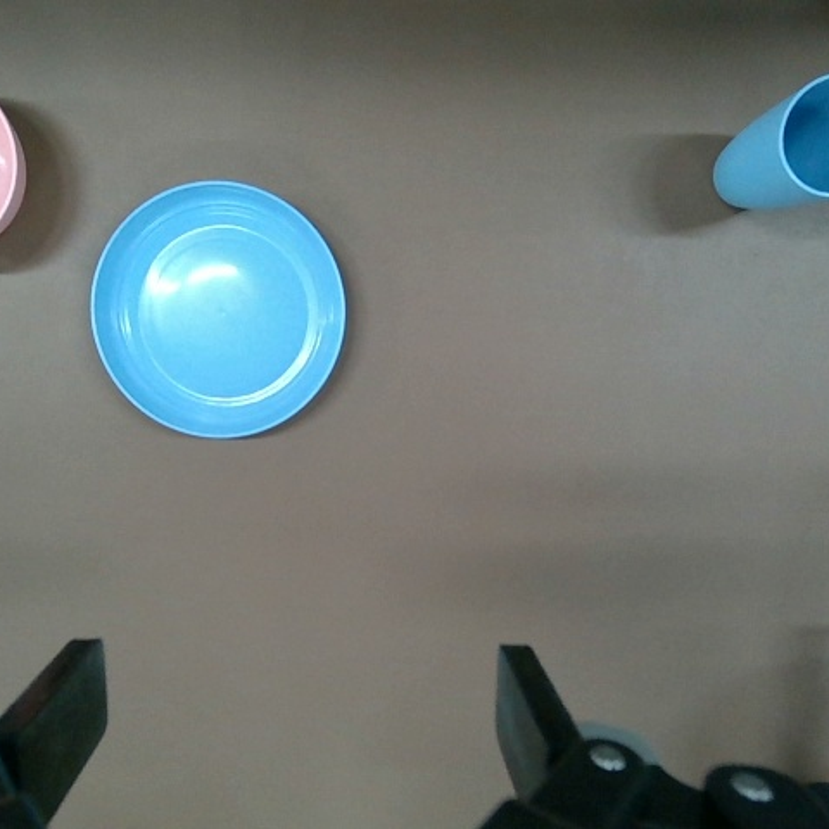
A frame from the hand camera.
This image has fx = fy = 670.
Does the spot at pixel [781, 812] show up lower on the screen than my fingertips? Yes.
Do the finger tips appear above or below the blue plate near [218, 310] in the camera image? The finger tips appear below the blue plate near [218, 310] in the camera image.
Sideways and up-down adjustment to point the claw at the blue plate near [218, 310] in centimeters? You'd go 9.3 cm left and 10.2 cm up.
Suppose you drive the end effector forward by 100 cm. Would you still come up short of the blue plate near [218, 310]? no
